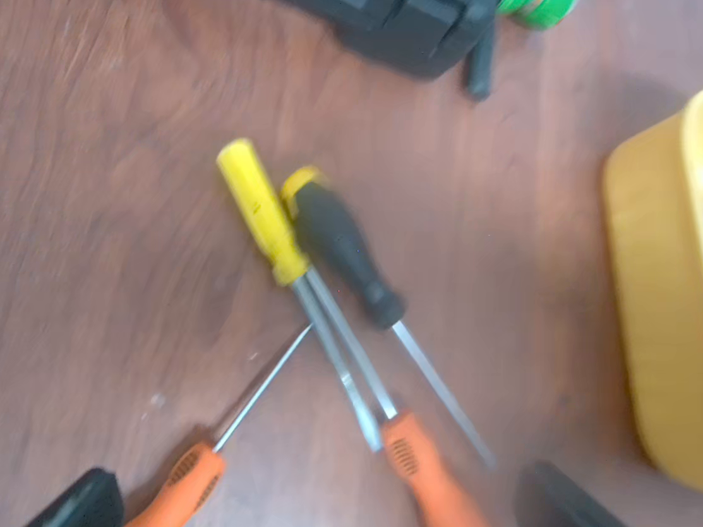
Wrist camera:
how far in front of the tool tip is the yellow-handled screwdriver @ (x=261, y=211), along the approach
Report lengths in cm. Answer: 12.7 centimetres
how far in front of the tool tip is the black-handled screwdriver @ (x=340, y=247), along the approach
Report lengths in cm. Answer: 12.4 centimetres
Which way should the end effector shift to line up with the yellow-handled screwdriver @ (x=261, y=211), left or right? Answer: Left
